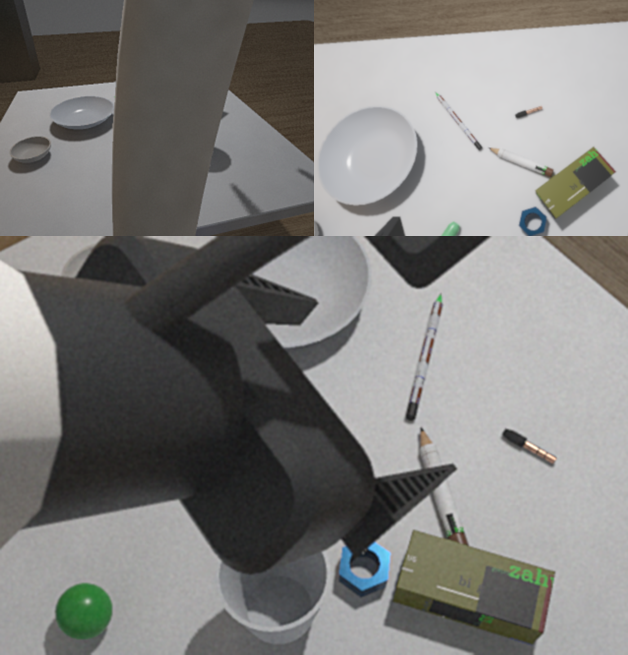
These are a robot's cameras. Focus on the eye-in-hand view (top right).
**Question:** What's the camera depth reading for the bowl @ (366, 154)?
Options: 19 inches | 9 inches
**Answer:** 19 inches

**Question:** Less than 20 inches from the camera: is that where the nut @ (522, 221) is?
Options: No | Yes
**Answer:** Yes

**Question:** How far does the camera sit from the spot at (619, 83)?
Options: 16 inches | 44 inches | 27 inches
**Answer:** 16 inches

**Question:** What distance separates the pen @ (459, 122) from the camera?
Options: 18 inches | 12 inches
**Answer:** 18 inches

